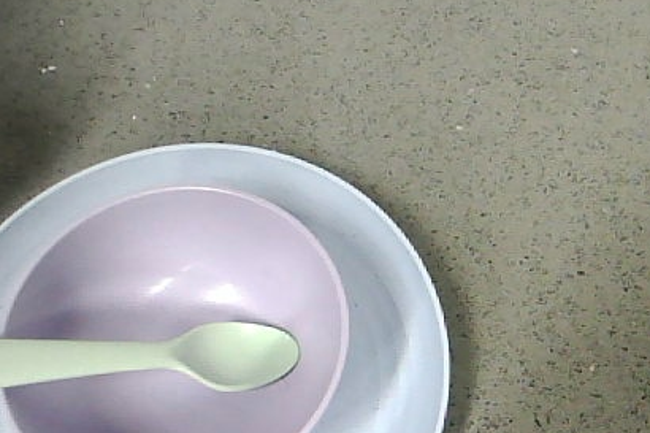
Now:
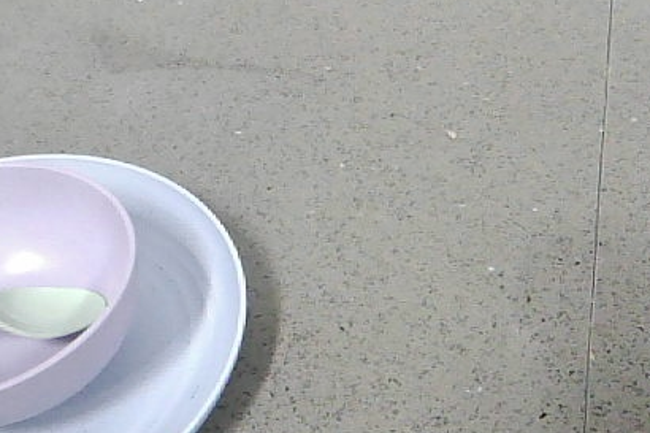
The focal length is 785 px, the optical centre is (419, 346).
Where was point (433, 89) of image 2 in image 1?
out of view
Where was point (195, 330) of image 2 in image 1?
[387, 407]
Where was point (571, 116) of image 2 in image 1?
out of view
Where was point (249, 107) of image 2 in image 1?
[475, 94]
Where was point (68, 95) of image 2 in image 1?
[277, 37]
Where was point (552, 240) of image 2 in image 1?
out of view
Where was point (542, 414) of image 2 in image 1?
out of view
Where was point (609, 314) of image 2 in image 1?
out of view
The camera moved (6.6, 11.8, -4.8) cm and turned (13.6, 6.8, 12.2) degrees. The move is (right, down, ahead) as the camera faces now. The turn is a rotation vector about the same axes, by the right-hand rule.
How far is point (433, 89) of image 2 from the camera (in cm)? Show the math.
Same point in image 1: out of view, so can't triangulate
Estimated depth: about 50.1 cm
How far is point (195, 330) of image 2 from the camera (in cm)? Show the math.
Same point in image 1: (387, 407)
Lens distortion: small
Corrected for the turn = (387, 407) rotated by (-13.6, -6.8, -12.2) degrees = (324, 618)
Disparity in y = 618 - 330 = 288 px
Pixels from centre = 618 - 346 = 272 px
Depth = (focal length * move down - pixels from centre * move ahead) / disparity = (785 * 11.8 - 272 * (-4.8)) / 288 = (9263 - (-1305.6)) / 288 = 10568.6 / 288 = 36.7 cm
